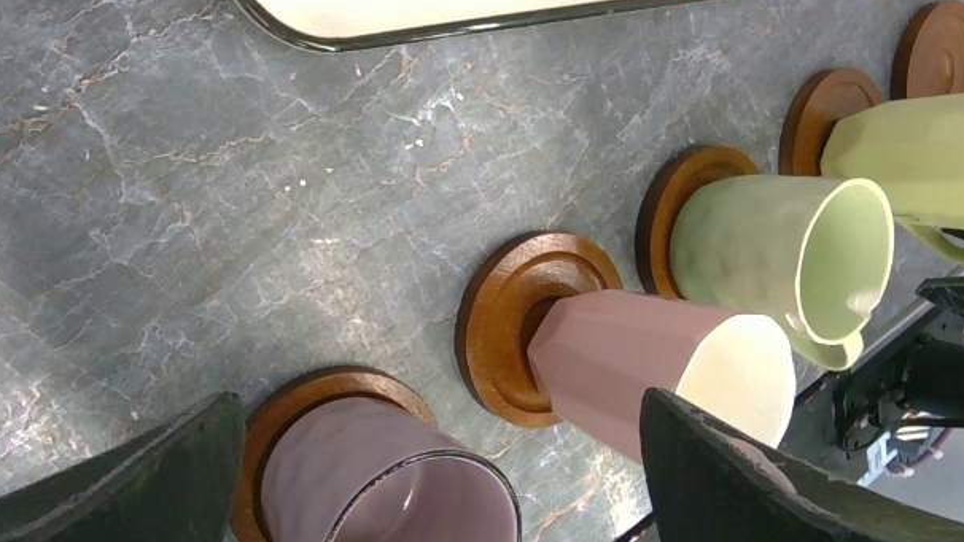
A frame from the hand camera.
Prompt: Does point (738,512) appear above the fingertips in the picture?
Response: no

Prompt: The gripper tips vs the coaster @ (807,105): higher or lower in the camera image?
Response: lower

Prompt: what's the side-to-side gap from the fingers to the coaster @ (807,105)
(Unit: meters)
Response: 0.243 to the right

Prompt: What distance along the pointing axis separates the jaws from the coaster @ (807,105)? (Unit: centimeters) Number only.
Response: 31.3

